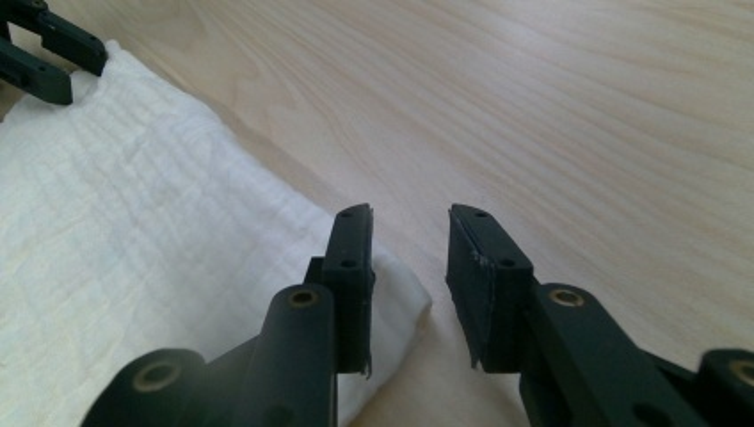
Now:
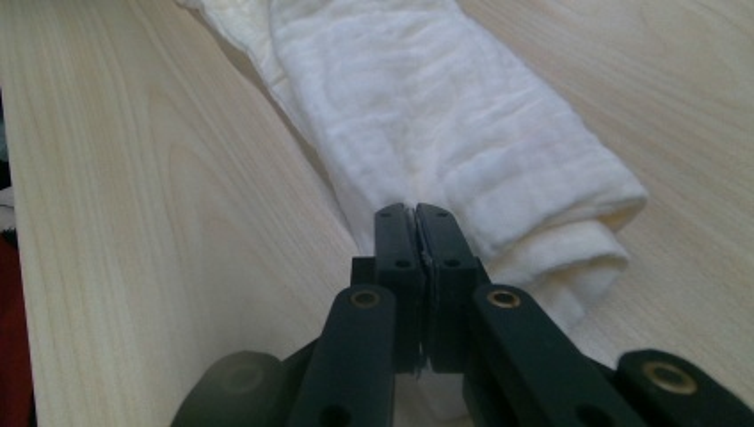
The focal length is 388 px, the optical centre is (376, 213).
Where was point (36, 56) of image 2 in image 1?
out of view
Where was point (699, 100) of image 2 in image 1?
[430, 372]
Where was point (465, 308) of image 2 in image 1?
on the gripper
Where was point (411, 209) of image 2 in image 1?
moved
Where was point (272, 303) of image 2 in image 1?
out of view
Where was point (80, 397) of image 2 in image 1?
out of view
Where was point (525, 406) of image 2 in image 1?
on the gripper
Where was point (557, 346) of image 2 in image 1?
on the gripper
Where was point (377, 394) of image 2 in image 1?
on the gripper
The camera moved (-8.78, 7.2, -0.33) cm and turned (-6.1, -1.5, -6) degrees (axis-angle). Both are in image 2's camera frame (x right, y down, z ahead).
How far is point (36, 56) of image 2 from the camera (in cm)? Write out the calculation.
In image 1: out of view, so can't triangulate
Estimated depth ≈ 21.2 cm
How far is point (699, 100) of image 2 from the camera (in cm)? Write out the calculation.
In image 1: (430, 372)
Lens distortion: small
Corrected for the turn = (430, 372) rotated by (6.1, 1.5, 6) degrees = (424, 331)
Disparity in x = 424 − 699 = -275 px
Pixels from centre = 424 − 376 = 48 px
Depth = (focal length × move right − pixels from centre × move ahead) / disparity = (388 × (-8.78) − 48 × (-0.33)) / (-275) = (-3406.64 − (-15.84)) / (-275) = -3390.8 / (-275) = 12.3 cm
